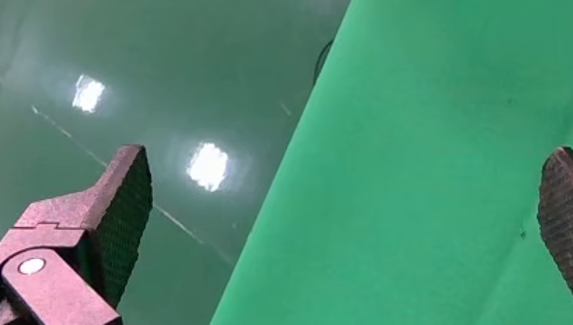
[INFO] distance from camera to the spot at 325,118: 34.2 cm
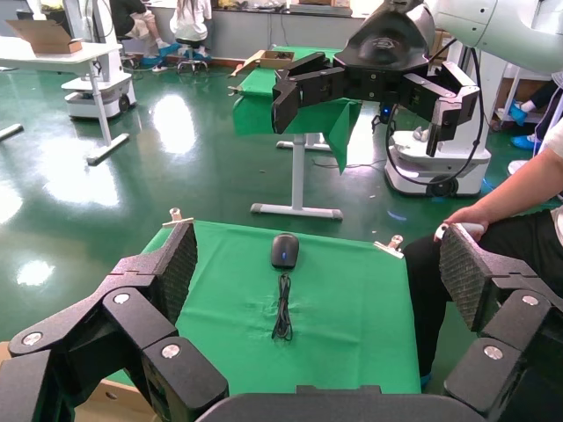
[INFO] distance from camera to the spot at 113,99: 338.1 cm
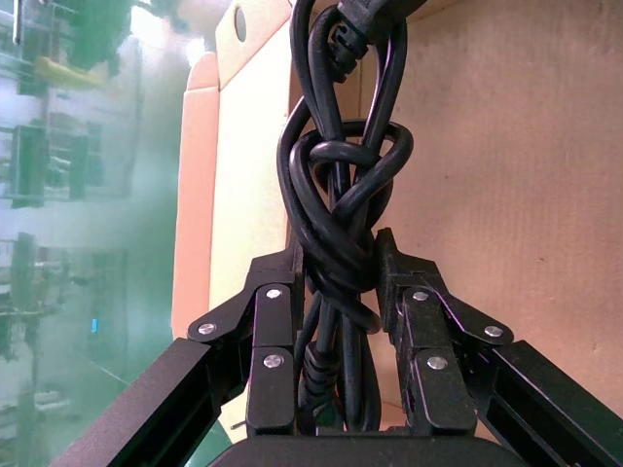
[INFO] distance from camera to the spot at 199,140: 42.1 cm
